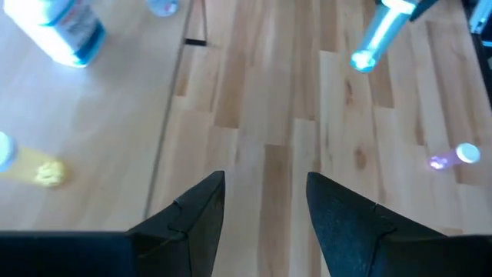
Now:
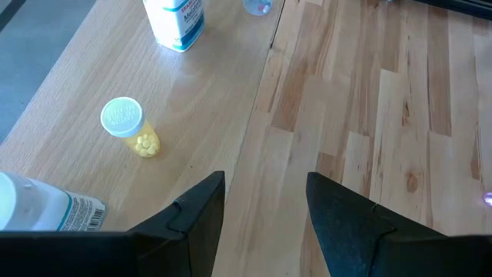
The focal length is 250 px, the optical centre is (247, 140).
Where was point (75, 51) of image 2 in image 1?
out of view
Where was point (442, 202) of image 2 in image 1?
[392, 174]
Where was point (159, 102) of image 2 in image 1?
[62, 125]
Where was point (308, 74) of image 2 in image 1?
[247, 66]
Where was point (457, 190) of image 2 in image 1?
[404, 159]
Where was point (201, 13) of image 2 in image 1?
[96, 22]
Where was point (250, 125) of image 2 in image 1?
[192, 128]
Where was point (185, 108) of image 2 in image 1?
[92, 127]
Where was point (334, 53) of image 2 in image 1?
[272, 41]
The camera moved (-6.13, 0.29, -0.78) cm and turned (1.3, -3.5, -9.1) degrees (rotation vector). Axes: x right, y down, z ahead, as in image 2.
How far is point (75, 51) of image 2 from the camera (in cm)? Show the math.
Match in image 1: out of view, so can't triangulate
Estimated depth: about 24.4 cm
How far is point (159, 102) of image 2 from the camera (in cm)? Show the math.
Match in image 1: (62, 125)
Lens distortion: small
With the camera's turn undone = (62, 125) rotated by (-1.3, 3.5, 9.1) degrees = (89, 105)
Shift in x = 89 - 159 = -70 px
Pixels from centre = 89 - 247 = -158 px
Depth = (focal length * move right - pixels from centre * move ahead) / shift = (250 * (-6.13) - (-158) * (-0.78)) / (-70) = (-1532.5 - 123.24) / (-70) = -1655.74 / (-70) = 23.7 cm
